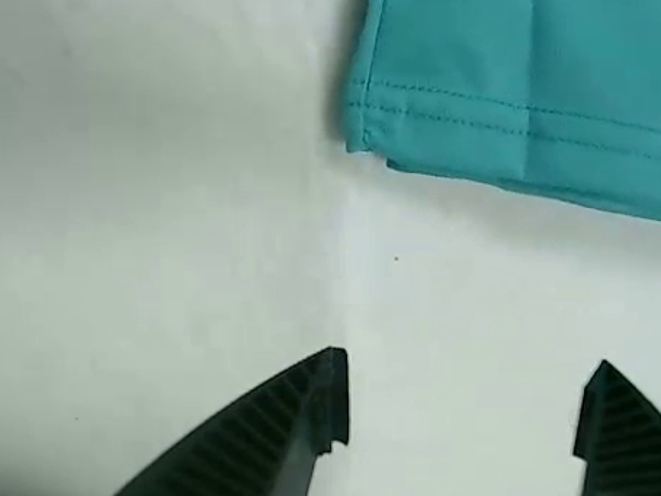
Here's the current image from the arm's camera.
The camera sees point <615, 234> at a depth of 20.6 centimetres.
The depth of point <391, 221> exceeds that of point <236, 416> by 9.7 centimetres.
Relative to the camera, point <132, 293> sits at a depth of 21.4 centimetres.
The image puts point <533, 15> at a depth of 17.6 centimetres.
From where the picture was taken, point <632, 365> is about 21.5 centimetres away.
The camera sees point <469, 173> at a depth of 18.4 centimetres.
